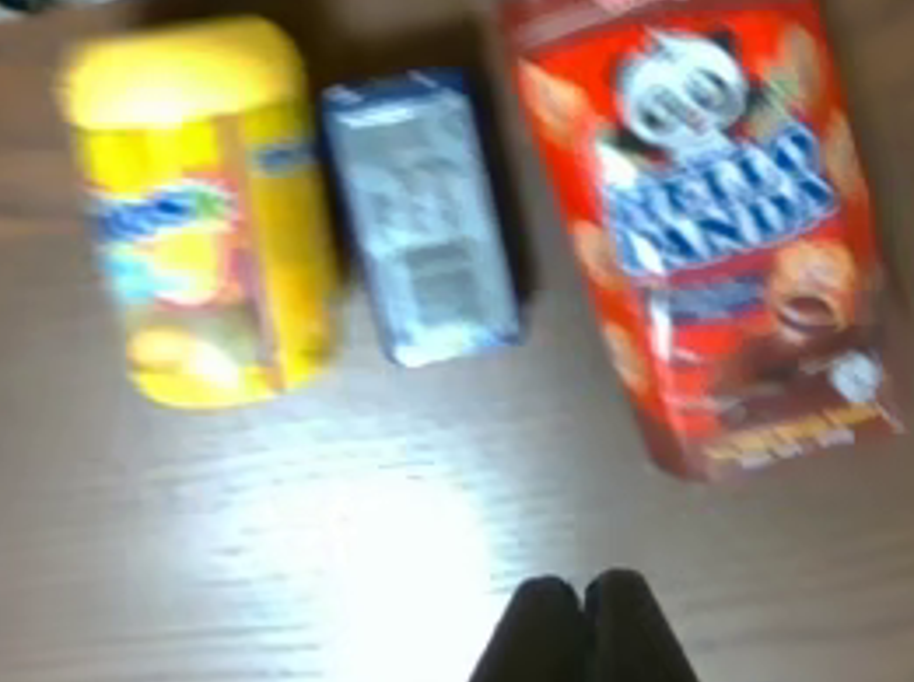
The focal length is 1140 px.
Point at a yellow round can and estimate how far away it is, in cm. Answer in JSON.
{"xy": [190, 92], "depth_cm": 26.8}
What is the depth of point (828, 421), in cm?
30.0
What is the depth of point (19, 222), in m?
0.330
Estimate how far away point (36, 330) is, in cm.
33.8
